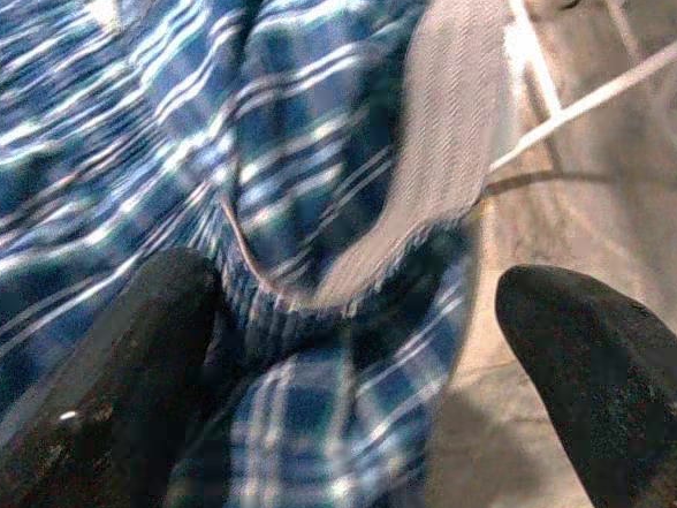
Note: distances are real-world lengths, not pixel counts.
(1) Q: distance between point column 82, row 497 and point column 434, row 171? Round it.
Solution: Close to 8 centimetres.
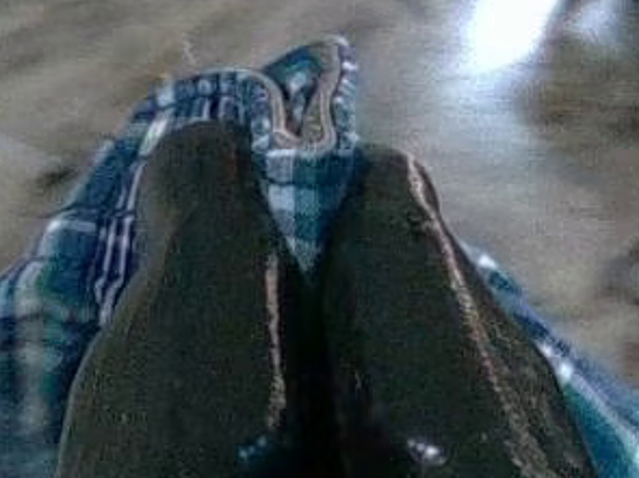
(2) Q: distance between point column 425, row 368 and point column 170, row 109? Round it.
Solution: Close to 6 centimetres.
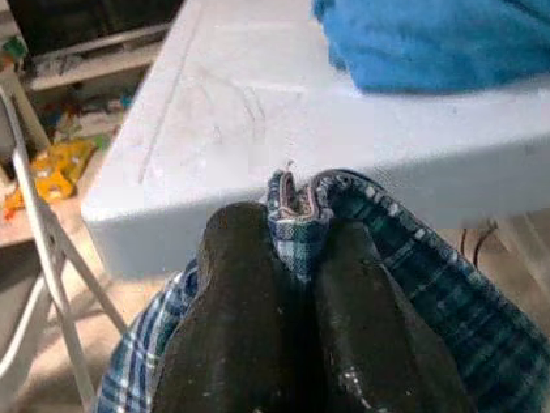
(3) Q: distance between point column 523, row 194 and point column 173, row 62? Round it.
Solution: Close to 30 centimetres.
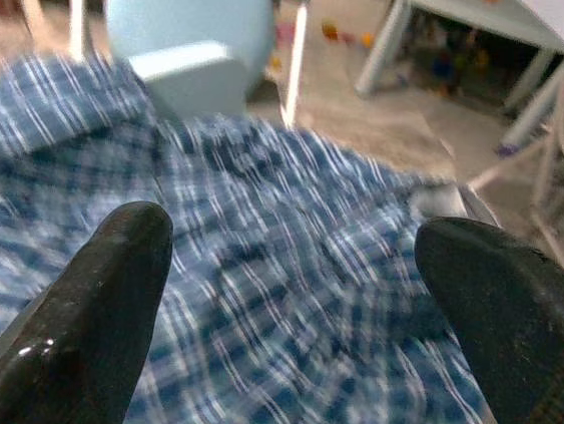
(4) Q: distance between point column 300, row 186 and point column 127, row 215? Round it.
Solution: Close to 27 centimetres.
